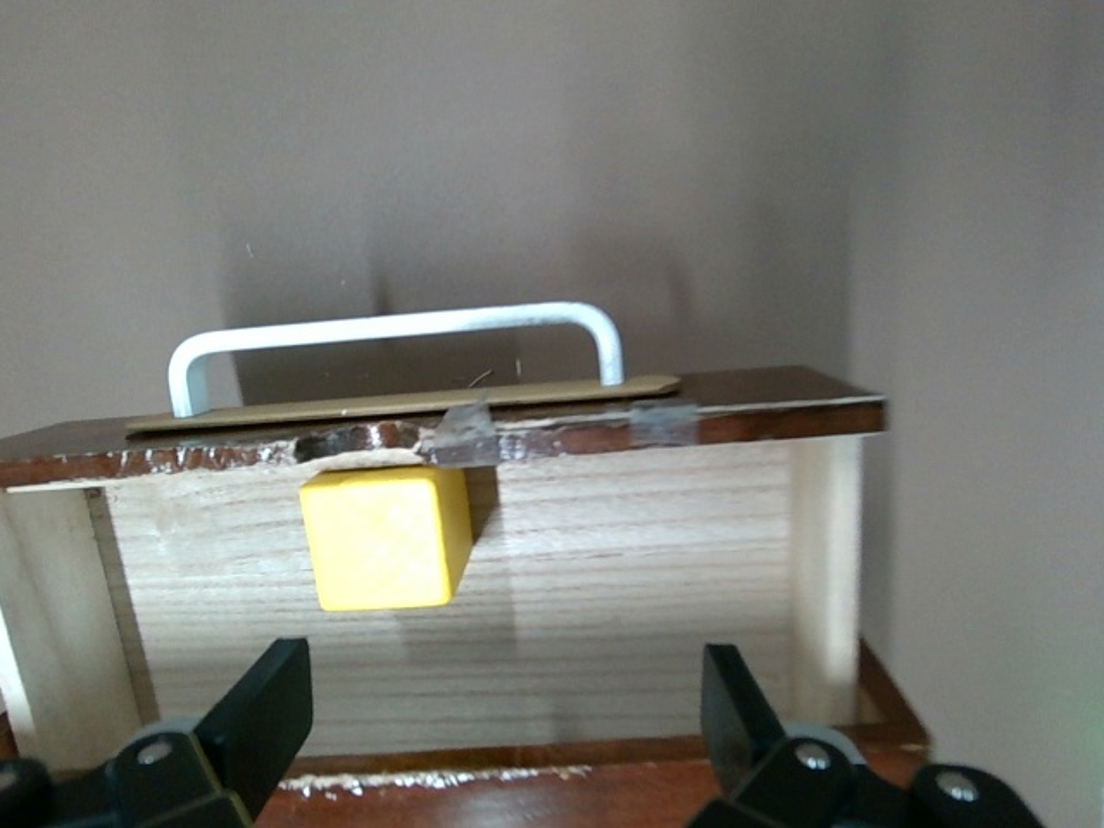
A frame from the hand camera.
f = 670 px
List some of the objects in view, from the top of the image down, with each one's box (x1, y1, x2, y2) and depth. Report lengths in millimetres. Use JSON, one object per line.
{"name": "wooden drawer", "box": [0, 367, 883, 768], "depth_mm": 299}
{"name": "yellow cube", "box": [300, 466, 473, 611], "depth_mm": 235}

